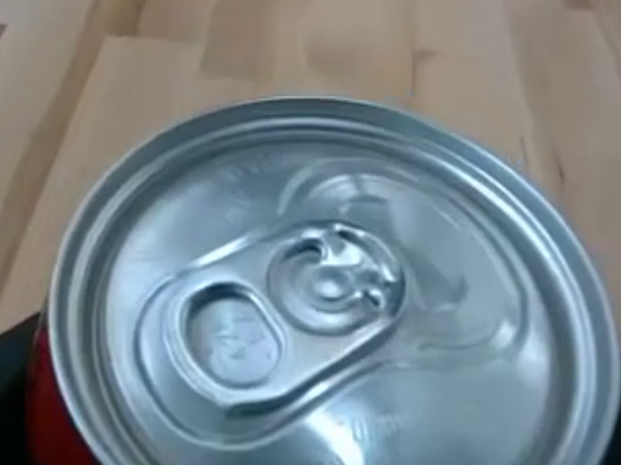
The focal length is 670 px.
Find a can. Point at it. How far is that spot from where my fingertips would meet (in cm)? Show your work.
Where the fingertips would meet: at (288, 329), depth ≈ 11.0 cm
Can: at (324, 402), depth ≈ 7.1 cm
Ahead = object depth - fingertip depth = 7.1 - 11.0 = -3.9 cm
Right of the fingertips ≈ 0.0 cm
Down from the fingertips ≈ 0.1 cm
Total distance = √(ahead² + right² + down²) = √((-3.9)² + 0.0² + 0.1²) = 3.9 cm
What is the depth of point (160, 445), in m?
0.068
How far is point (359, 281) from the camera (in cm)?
7.7
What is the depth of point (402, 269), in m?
0.078
